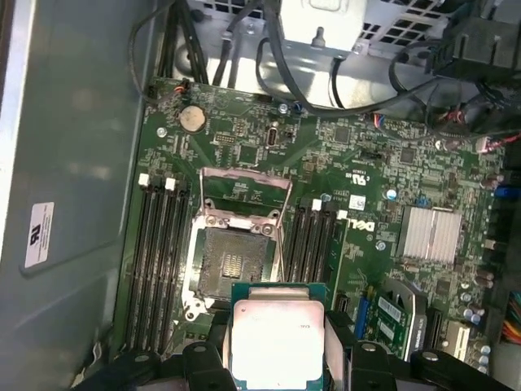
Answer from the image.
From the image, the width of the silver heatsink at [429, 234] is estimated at 4.7 cm.
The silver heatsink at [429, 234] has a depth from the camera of 26.3 cm.
